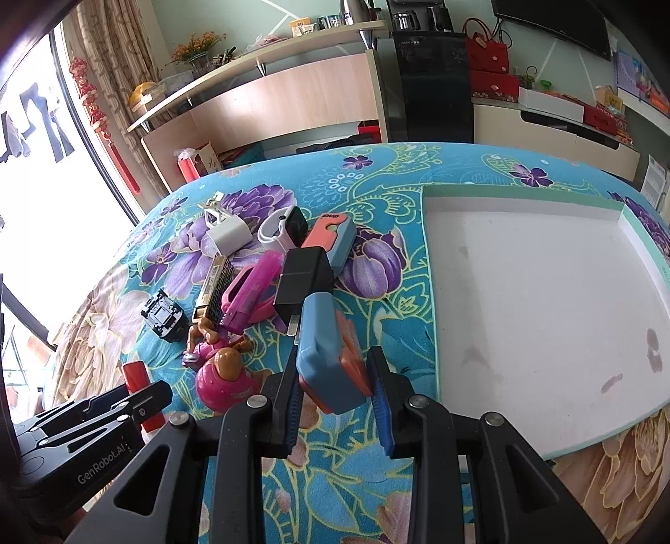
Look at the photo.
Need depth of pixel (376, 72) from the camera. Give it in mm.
641

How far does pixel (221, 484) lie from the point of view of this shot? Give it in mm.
41

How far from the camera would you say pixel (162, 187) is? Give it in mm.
1207

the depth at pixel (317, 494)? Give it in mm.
108

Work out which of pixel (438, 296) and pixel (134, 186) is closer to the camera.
pixel (438, 296)

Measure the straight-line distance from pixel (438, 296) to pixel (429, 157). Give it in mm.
231

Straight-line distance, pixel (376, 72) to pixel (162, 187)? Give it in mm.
1315

